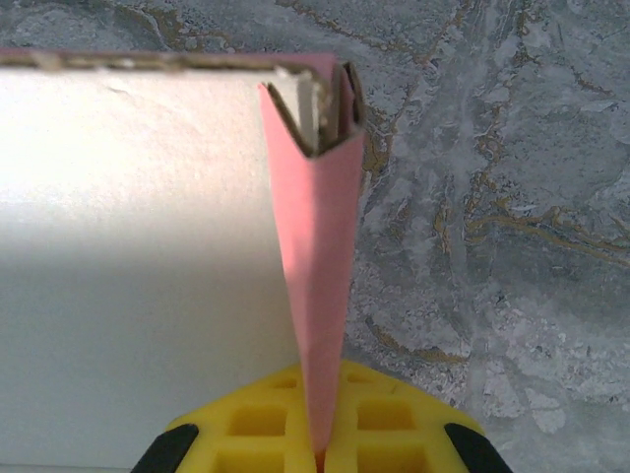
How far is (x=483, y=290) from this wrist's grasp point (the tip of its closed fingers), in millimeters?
83

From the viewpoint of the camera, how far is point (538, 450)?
0.13 meters

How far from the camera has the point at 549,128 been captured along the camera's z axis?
0.16 meters

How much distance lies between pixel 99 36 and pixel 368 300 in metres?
0.16

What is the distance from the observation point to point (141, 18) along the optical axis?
165 mm

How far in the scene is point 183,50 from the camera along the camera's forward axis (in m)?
0.16

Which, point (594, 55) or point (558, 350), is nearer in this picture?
point (558, 350)

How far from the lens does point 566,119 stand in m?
0.16

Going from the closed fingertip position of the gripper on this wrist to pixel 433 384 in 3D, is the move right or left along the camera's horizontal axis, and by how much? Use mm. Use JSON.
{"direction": "right", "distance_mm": 41}

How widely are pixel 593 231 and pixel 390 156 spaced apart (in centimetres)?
8.6

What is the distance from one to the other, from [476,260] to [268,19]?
0.442ft

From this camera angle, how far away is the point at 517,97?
16.2 cm

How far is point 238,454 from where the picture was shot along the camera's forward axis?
0.06m

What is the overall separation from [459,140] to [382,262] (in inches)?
2.39

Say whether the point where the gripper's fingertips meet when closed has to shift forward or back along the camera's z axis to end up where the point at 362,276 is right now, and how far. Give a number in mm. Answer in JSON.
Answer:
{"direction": "forward", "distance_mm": 52}

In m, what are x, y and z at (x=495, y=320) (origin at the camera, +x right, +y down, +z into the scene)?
(0.067, 0.031, 0.143)

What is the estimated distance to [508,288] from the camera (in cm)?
14.6

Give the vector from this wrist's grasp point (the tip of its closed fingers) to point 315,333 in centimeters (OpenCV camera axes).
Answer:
(-0.1, -2.0, -3.4)

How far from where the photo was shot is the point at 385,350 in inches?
5.51

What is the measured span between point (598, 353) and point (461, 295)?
55mm

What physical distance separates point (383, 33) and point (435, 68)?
2.7 cm

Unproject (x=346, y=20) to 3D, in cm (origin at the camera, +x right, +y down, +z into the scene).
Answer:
(1.3, -9.5, 16.8)

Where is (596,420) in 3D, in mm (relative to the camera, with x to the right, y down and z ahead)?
(101, 66, 137)

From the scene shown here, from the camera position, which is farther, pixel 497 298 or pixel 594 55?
pixel 594 55
